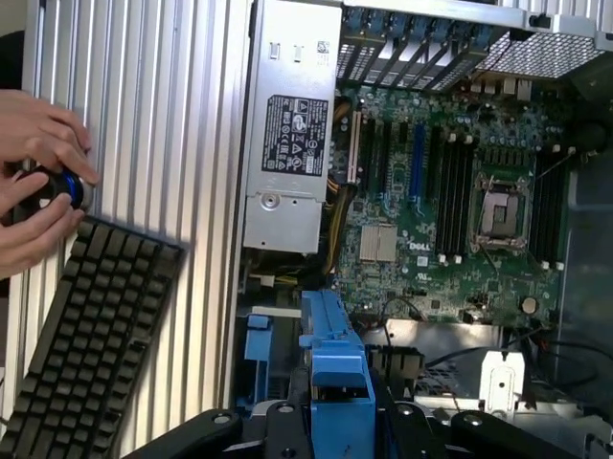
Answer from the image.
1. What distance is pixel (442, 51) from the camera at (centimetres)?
About 37.0 centimetres
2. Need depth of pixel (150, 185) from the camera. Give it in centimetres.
About 46.9 centimetres
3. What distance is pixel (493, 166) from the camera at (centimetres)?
About 47.8 centimetres
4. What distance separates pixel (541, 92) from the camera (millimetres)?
About 472 millimetres
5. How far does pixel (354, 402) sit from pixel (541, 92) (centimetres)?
About 51.8 centimetres
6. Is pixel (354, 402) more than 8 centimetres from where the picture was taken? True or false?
True
